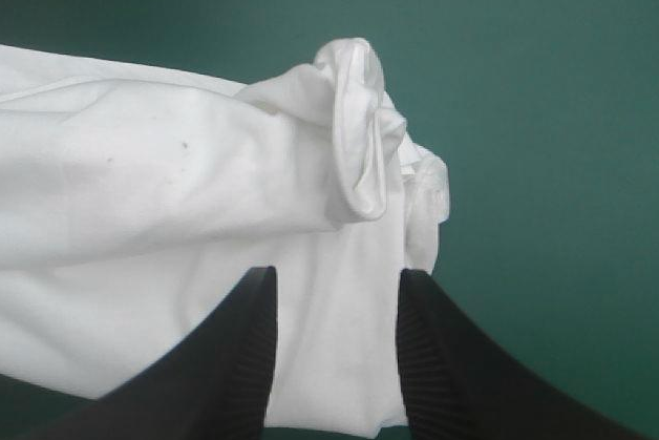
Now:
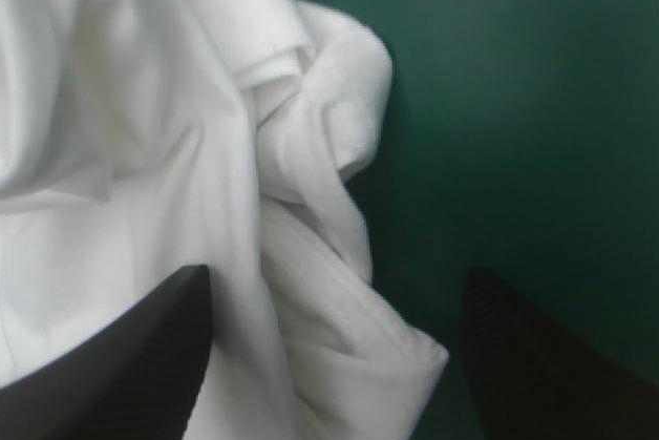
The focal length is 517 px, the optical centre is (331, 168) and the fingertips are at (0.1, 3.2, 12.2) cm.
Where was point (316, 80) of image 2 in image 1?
[426, 179]
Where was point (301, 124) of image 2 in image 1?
[421, 199]
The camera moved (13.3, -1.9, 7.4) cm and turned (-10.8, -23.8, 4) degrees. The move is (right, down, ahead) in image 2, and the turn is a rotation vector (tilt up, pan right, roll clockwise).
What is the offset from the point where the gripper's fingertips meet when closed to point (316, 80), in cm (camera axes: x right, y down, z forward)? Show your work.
Match in image 1: (426, 179)
Lens distortion: small
Corrected for the turn = (426, 179) rotated by (10.8, 23.8, -4) degrees = (684, 55)
Disparity in x = 684 - 316 = 368 px
Pixels from centre = 684 - 331 = 353 px
Depth = (focal length · move right - pixels from centre · move ahead) / disparity = (517 · 13.3 - 353 · 7.4) / 368 = (6876.1 - 2612.2) / 368 = 4263.9 / 368 = 11.6 cm
Right of the camera = (x - centre x) · depth / focal length = (316 - 331) · 11.6 / 517 = -0.3 cm
Down from the camera = (y - centre y) · depth / focal length = (80 - 168) · 11.6 / 517 = -2.0 cm
From the fingertips = (right, down, depth) - fingertips = (-0.3, -2.0, 11.6) - (0.1, 3.2, 12.2) = (-0.4, -5.2, -0.6) cm
If I closed now, would that point be between the fingertips? no
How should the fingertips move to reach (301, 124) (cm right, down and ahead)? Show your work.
Match in image 1: (421, 199)
Lens distortion: small
Corrected for the turn = (421, 199) rotated by (10.8, 23.8, -4) degrees = (677, 80)
Disparity in x = 677 - 301 = 376 px
Pixels from centre = 677 - 331 = 346 px
Depth = (focal length · move right - pixels from centre · move ahead) / disparity = (517 · 13.3 - 346 · 7.4) / 376 = (6876.1 - 2560.4) / 376 = 4315.7 / 376 = 11.5 cm
Right of the camera = (x - centre x) · depth / focal length = (301 - 331) · 11.5 / 517 = -0.7 cm
Down from the camera = (y - centre y) · depth / focal length = (124 - 168) · 11.5 / 517 = -1.0 cm
From the fingertips = (right, down, depth) - fingertips = (-0.7, -1.0, 11.5) - (0.1, 3.2, 12.2) = (-0.8, -4.2, -0.7) cm
If I closed now, would that point be between the fingertips? no
